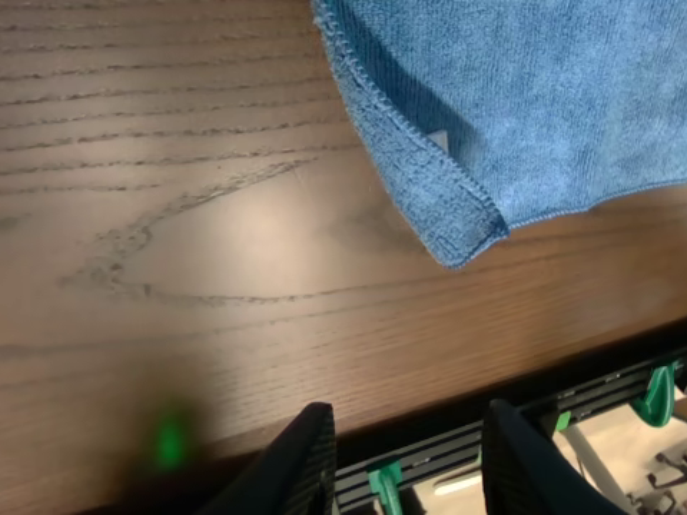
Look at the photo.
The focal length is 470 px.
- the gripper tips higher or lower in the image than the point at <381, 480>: higher
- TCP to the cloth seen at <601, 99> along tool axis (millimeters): 151
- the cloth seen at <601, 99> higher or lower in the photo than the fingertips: higher
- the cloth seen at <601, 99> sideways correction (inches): right by 4
